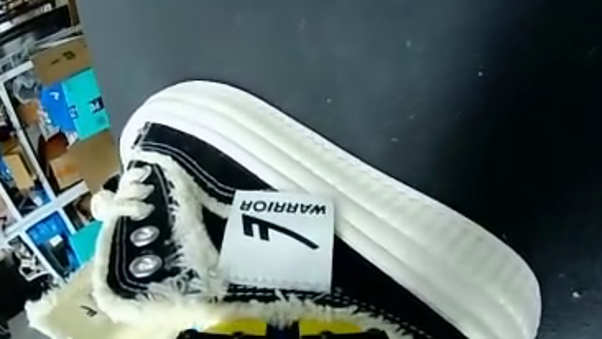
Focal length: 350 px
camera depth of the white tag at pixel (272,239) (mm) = 108
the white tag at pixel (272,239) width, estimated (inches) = 1.4
